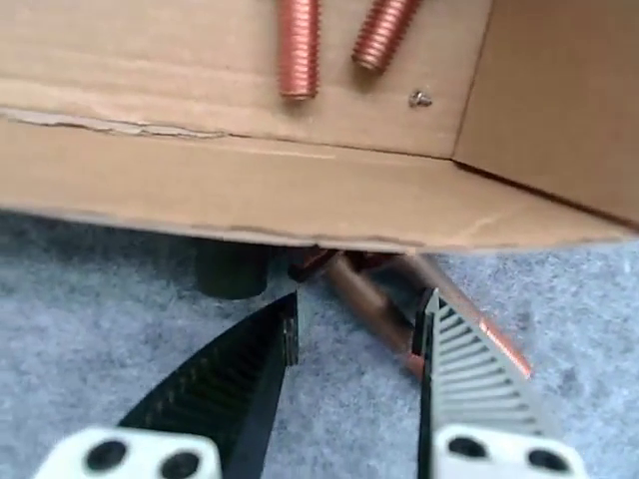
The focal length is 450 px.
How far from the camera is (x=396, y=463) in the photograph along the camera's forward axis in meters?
0.141

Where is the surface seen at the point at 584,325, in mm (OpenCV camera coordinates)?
(78, 26, 130)

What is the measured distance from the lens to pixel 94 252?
0.105 metres

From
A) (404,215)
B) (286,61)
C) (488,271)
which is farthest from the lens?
(488,271)

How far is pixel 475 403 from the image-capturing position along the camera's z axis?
8.6 centimetres

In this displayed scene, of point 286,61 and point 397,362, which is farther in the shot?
point 397,362

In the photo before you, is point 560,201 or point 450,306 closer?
point 560,201

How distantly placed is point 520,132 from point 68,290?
0.105 metres

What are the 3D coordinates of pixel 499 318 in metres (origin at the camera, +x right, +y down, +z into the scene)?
(0.052, 0.023, 0.125)

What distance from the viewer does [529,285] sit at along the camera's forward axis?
123 mm

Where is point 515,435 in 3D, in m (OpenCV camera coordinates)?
(0.034, 0.034, 0.076)

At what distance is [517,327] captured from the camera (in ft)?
0.417

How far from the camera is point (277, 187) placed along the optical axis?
74mm

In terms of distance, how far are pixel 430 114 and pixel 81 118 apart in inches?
3.09

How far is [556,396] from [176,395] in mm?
114

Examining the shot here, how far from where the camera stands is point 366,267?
11.2 cm

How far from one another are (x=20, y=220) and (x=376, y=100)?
0.085 m

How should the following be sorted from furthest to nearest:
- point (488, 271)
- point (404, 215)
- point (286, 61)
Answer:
point (488, 271) → point (286, 61) → point (404, 215)

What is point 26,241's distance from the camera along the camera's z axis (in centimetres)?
10.4

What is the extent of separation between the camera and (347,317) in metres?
0.120

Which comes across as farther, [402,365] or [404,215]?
[402,365]

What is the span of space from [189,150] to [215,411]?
0.170ft

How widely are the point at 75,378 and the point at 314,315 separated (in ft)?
0.208
